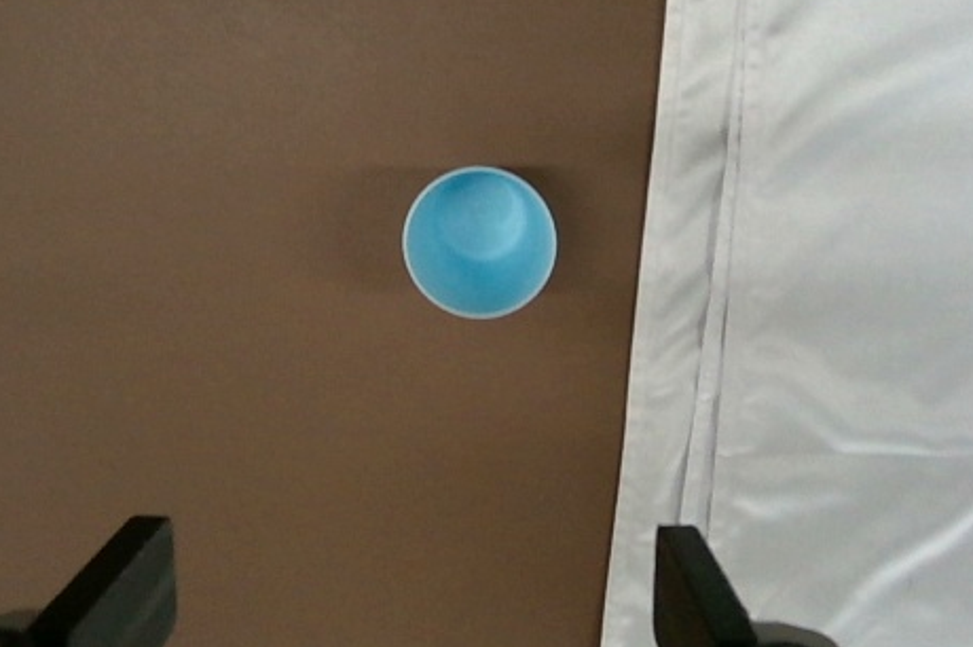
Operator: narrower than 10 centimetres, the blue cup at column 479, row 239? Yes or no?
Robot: yes
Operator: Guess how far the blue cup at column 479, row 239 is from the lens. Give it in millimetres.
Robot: Somewhere near 484 millimetres.
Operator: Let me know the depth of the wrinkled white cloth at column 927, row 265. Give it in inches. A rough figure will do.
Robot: 19 inches from the camera.
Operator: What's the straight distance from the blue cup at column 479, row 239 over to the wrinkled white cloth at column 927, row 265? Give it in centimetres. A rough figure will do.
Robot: approx 27 centimetres
